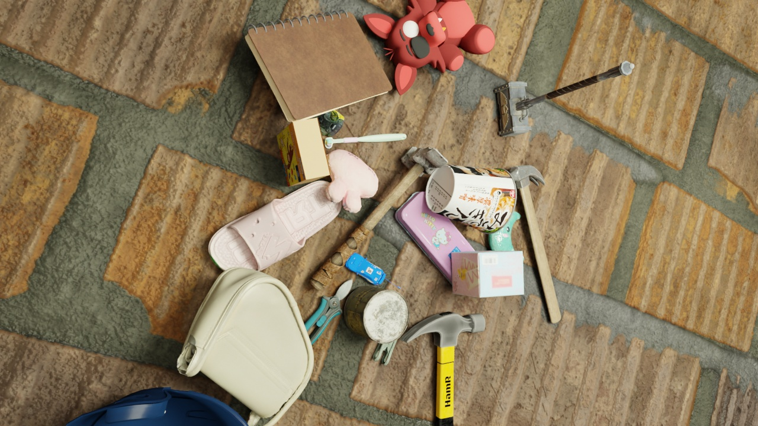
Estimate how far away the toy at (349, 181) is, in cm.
92.8
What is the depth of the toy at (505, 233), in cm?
106.4
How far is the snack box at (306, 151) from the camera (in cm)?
87.4
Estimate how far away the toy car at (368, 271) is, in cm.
94.5
